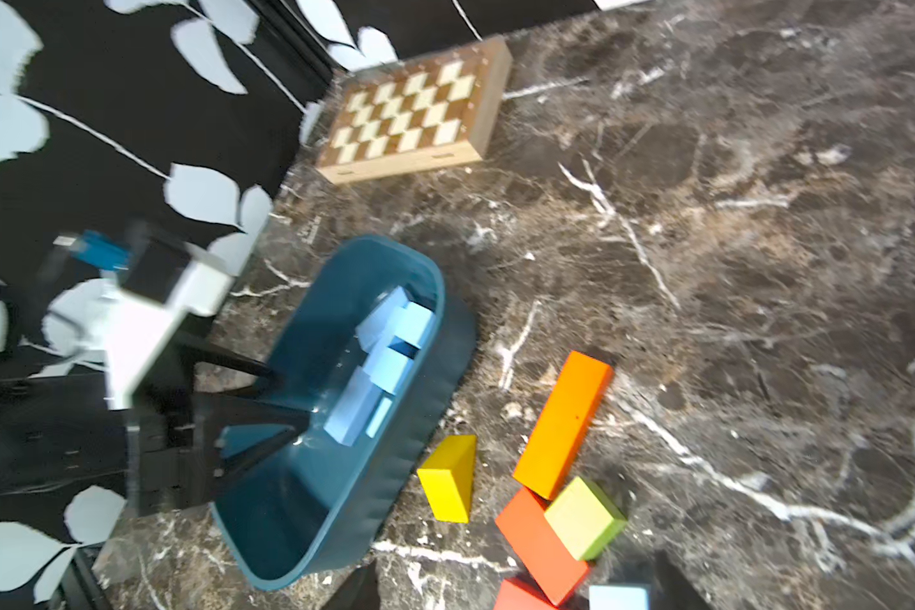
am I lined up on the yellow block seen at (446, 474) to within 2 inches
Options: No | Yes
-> No
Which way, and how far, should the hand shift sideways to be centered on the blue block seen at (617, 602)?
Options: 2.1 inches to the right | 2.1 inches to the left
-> 2.1 inches to the right
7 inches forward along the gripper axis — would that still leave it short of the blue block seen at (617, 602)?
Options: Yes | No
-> No
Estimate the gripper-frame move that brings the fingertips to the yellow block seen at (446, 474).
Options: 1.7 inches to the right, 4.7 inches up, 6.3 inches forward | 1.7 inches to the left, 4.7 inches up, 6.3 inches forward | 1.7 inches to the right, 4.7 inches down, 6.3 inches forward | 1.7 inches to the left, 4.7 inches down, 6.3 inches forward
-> 1.7 inches to the left, 4.7 inches down, 6.3 inches forward
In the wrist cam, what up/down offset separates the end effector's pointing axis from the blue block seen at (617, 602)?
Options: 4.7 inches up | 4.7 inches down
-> 4.7 inches down
